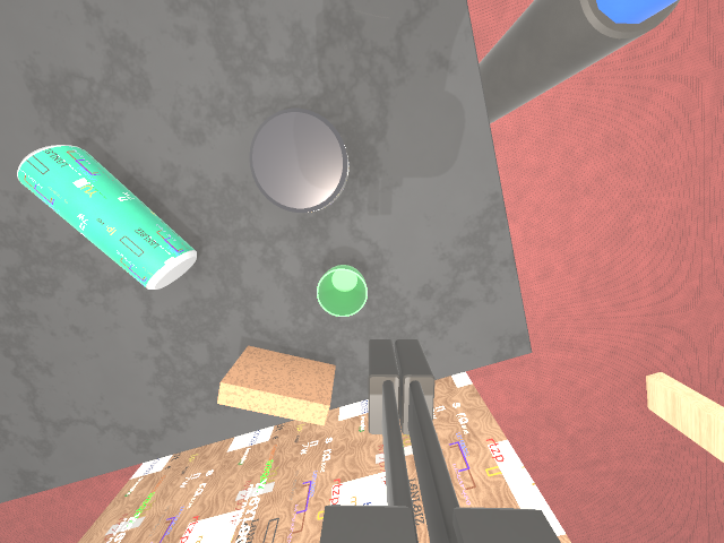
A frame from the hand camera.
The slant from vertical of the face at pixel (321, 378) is 0 deg.
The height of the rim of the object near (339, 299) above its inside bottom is 45mm.
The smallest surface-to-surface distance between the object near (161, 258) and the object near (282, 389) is 102mm.
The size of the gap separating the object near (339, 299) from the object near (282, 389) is 82mm.
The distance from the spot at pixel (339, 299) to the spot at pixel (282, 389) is 103mm.
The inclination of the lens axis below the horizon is 75 deg.
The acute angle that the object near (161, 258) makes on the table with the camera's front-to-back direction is 40 deg.
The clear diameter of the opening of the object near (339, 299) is 44mm.
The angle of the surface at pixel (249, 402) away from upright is 90 deg.
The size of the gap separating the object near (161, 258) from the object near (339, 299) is 125mm.
